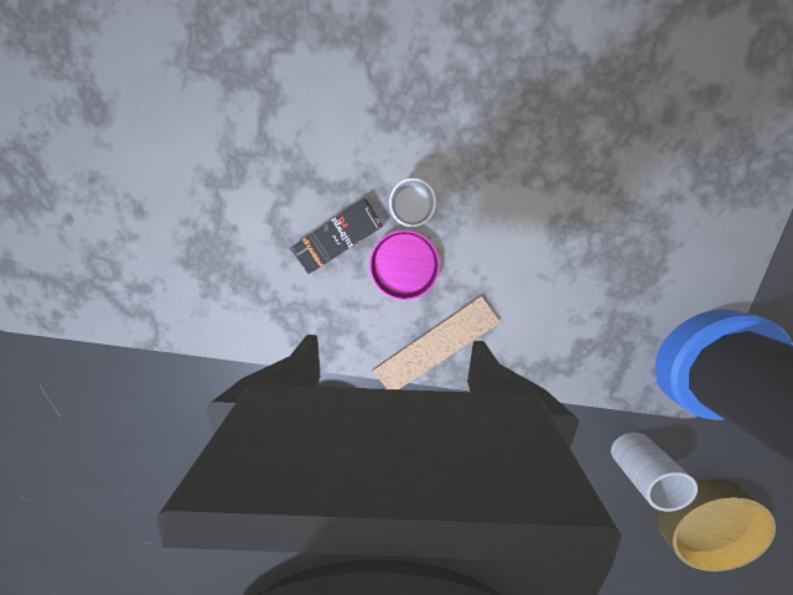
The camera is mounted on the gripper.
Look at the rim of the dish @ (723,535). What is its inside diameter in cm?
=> 8
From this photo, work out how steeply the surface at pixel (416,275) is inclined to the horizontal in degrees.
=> 0
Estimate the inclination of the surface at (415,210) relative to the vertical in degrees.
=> 90
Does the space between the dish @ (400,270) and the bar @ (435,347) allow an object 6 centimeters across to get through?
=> No.
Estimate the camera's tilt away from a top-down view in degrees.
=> 15
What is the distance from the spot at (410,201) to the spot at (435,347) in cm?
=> 12
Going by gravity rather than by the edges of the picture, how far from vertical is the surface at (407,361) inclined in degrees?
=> 90
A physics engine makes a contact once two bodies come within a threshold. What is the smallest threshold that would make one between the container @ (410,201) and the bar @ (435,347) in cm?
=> 8
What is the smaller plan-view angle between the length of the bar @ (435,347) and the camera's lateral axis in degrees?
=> 38
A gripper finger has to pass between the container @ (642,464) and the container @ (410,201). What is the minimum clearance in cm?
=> 26
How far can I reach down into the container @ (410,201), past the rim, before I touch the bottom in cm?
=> 4
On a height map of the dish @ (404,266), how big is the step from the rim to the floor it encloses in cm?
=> 1
